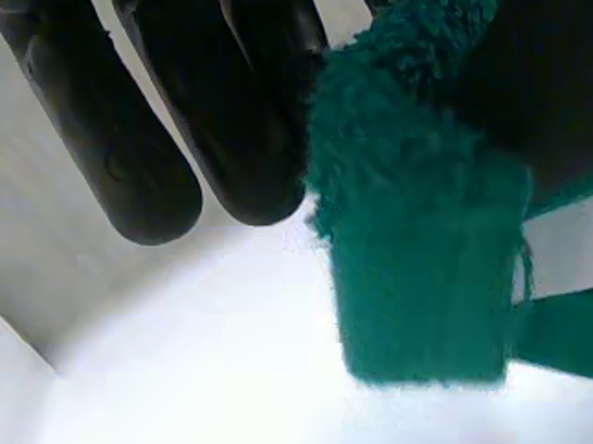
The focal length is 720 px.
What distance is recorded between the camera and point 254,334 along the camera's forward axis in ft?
1.774

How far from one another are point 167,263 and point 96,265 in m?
0.071

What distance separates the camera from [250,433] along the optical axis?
17.30 inches

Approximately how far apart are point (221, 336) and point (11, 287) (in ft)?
0.938

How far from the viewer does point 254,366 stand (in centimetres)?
50.3

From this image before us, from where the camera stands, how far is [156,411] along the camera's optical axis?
529 millimetres

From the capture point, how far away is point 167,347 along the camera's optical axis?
0.610 meters

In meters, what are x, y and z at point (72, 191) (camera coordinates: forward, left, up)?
(0.719, 0.218, 0.029)

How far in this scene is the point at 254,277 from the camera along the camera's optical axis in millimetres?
623

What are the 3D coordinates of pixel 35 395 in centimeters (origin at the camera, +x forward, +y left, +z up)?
(68.9, 24.4, -16.3)

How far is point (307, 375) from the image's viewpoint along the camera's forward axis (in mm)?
456

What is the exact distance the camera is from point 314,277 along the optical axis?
1.840 ft

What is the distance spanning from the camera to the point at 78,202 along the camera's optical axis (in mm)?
724

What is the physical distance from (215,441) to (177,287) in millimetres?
270

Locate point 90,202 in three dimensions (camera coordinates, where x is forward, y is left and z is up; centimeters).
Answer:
(72.6, 20.2, 1.9)
